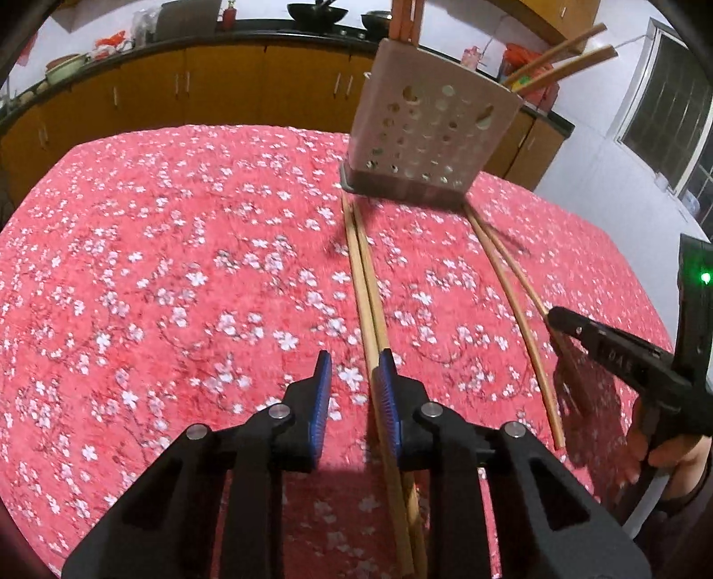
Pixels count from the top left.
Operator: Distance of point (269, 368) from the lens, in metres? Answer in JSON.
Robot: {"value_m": 0.13}
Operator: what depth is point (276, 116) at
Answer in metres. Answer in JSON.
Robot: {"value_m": 1.08}
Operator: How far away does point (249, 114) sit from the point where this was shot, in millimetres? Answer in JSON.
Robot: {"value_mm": 1037}
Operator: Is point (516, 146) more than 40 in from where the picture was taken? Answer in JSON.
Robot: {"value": true}
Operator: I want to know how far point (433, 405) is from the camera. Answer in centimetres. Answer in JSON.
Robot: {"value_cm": 8}
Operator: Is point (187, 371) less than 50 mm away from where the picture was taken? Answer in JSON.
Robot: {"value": false}
